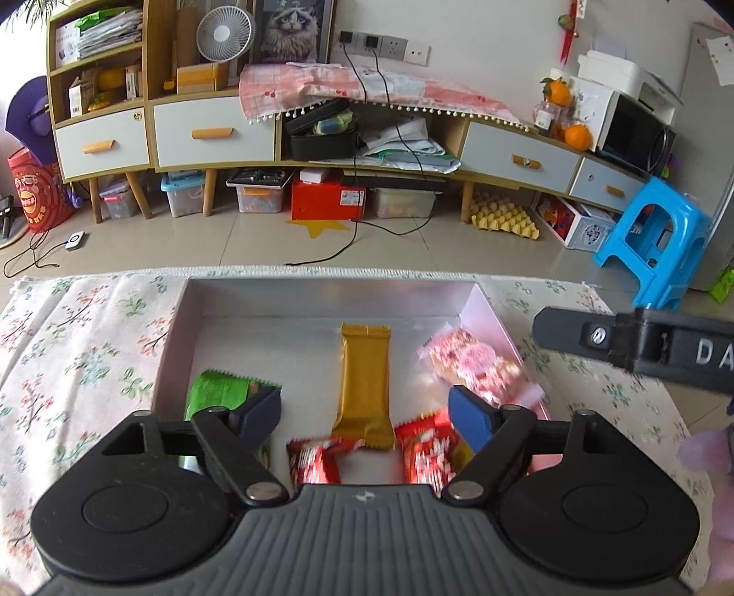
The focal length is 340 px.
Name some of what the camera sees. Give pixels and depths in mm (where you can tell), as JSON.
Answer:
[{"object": "red packets", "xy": [426, 447], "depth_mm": 193}, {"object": "white fan", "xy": [225, 34], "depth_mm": 663}, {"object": "pink packet", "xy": [477, 364], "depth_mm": 229}, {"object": "gold bar", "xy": [365, 383], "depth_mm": 239}, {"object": "microwave", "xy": [637, 133]}, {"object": "long cabinet", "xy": [256, 145], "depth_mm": 832}]

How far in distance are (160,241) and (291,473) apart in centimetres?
94.1

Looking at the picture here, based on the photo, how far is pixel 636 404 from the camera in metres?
0.266

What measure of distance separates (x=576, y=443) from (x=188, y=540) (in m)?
0.089

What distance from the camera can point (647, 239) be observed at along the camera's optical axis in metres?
1.119

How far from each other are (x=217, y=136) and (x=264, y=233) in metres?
0.319

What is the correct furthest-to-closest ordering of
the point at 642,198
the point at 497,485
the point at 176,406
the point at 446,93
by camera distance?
1. the point at 642,198
2. the point at 446,93
3. the point at 176,406
4. the point at 497,485

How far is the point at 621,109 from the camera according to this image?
76.0 cm

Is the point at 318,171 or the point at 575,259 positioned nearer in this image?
the point at 318,171

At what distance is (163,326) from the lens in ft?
0.850

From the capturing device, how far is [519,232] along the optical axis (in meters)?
1.145

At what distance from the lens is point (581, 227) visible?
3.645ft

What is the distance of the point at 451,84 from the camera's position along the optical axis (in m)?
0.872

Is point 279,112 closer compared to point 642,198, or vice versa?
point 279,112

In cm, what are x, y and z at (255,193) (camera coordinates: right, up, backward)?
(-32.8, 36.0, -95.8)

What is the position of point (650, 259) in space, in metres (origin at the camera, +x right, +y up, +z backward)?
(1.305, 0.239, -1.132)

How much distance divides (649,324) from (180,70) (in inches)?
40.58

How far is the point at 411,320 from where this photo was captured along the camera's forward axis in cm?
30.7
